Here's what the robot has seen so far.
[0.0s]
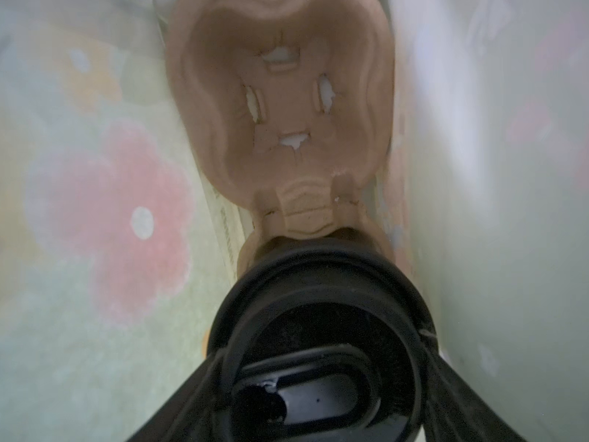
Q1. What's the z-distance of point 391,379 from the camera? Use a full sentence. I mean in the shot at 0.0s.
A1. Seen from the camera, point 391,379 lies at a depth of 7 centimeters.

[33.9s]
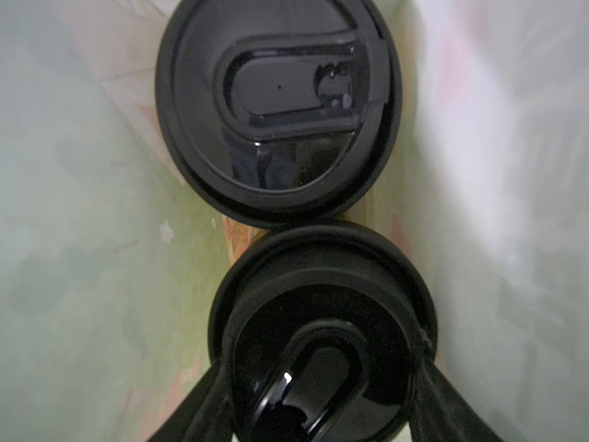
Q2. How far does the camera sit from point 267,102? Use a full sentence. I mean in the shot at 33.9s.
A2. The z-distance from the camera to point 267,102 is 8 centimeters.

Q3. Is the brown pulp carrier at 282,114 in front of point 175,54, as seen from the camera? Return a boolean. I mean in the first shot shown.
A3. False

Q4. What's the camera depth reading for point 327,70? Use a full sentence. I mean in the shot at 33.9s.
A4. The range from the camera to point 327,70 is 8 centimeters.

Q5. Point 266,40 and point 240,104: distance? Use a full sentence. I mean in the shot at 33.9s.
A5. The distance from point 266,40 to point 240,104 is 2 centimeters.

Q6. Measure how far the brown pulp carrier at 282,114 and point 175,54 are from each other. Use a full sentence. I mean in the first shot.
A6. Measured in 3D, the distance from the brown pulp carrier at 282,114 to point 175,54 is 6 centimeters.

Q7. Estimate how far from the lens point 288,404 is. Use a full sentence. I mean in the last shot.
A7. Point 288,404 has a depth from the camera of 8 centimeters.

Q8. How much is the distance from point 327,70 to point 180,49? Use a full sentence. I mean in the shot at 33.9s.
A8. The 3D distance between point 327,70 and point 180,49 comes to 5 centimeters.

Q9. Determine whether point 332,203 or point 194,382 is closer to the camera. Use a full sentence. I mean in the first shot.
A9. Between point 332,203 and point 194,382, the one closer to the camera is point 194,382.

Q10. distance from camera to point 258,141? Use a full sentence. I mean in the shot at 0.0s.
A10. From where the picture was taken, point 258,141 is about 15 centimeters away.

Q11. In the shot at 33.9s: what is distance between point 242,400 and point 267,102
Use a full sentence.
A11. The vector from point 242,400 to point 267,102 has a length of 9 centimeters.

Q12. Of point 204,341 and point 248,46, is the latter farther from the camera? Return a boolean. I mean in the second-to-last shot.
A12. False

